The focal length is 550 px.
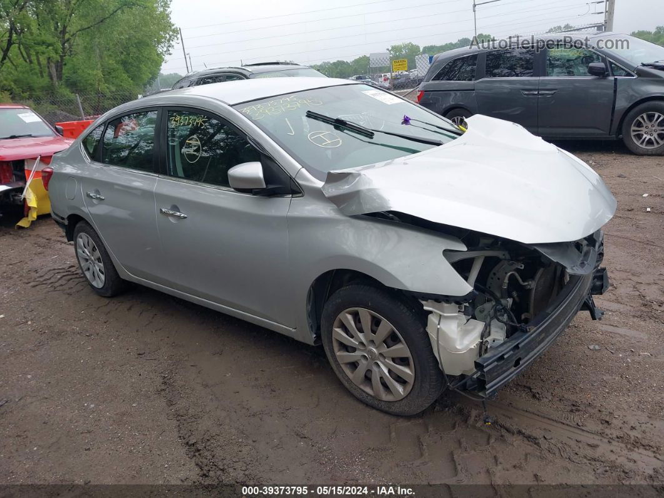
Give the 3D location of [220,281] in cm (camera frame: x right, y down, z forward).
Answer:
(-73, 22, 365)

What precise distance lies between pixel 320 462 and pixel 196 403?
38.7 inches

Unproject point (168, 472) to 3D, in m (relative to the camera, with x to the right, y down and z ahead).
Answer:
(-0.84, 1.15, 2.84)

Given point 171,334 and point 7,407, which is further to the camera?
point 171,334

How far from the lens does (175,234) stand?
3.84 meters

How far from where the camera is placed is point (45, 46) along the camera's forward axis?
83.9 feet

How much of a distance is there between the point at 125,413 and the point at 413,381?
1.78 metres

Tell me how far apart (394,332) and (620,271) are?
2737 mm

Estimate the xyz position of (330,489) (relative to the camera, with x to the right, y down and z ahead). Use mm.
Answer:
(-8, 1151, 2641)

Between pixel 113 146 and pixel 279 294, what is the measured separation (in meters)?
2.23

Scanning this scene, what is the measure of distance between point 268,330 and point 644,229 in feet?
12.8

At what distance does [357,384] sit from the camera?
317 cm

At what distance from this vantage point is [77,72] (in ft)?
95.5

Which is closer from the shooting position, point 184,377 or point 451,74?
point 184,377

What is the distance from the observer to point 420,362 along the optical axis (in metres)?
2.79

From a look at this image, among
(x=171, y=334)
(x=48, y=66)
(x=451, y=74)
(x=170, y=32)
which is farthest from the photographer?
(x=170, y=32)

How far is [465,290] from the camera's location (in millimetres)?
2547

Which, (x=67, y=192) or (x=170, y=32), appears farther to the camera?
(x=170, y=32)

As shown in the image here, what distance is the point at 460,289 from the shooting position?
2.55 m

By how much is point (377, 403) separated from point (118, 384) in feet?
5.87

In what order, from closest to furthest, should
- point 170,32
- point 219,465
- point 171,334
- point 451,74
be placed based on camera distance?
1. point 219,465
2. point 171,334
3. point 451,74
4. point 170,32

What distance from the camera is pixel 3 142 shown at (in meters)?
8.25

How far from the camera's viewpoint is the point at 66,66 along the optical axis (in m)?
29.0
